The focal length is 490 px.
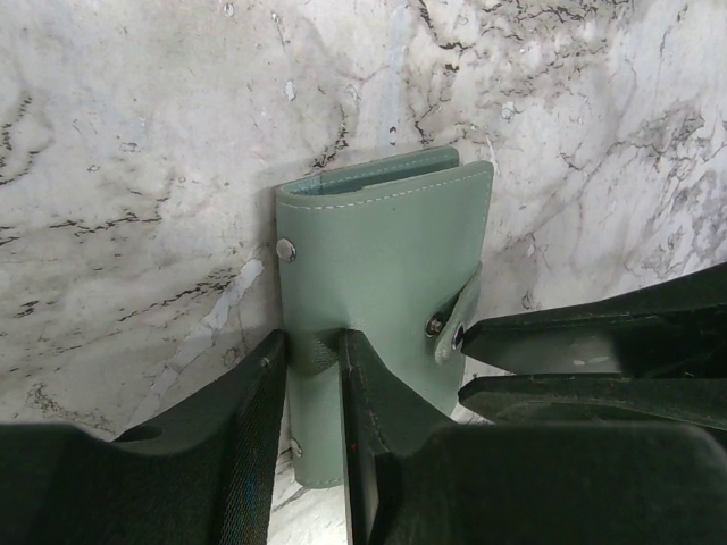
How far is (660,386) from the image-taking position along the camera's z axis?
0.453 feet

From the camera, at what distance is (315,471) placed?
16.6cm

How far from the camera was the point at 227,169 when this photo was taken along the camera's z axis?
121 mm

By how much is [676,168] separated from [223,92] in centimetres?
32.4

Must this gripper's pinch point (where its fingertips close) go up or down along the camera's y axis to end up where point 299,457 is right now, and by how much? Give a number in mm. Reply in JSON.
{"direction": "down", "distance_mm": 42}

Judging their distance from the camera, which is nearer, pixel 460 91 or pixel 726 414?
pixel 726 414

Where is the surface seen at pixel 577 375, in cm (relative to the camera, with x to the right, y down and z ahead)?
(6.3, 3.0, 14.8)

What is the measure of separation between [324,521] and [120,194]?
15.5 cm

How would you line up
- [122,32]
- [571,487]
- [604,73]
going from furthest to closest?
[604,73], [122,32], [571,487]

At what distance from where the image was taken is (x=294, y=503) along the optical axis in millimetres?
182

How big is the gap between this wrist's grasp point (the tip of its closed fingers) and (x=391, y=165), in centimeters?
5.8

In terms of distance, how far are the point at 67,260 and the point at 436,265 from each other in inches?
4.13

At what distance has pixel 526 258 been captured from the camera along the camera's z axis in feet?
0.779

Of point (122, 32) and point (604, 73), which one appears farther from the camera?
point (604, 73)

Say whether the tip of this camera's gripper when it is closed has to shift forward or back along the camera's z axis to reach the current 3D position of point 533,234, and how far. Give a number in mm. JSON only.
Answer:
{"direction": "forward", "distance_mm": 86}

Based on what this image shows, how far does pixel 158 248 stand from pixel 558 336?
124 millimetres

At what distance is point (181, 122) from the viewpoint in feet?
0.361

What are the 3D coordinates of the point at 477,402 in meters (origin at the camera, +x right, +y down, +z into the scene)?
(0.035, 0.041, 0.155)

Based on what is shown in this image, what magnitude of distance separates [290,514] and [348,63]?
0.517ft

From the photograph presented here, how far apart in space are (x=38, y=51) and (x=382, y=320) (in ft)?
0.357

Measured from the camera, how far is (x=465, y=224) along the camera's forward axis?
0.533 feet

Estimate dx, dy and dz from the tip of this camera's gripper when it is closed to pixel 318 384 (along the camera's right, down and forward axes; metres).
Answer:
(0.002, 0.014, 0.003)

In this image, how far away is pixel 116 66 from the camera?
98mm

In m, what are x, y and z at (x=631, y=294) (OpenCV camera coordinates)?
(0.084, 0.007, 0.159)

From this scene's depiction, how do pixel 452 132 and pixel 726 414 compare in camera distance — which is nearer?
pixel 726 414

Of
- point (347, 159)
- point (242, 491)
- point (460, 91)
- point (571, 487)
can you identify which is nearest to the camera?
point (571, 487)

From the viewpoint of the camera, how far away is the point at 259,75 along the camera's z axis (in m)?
0.119
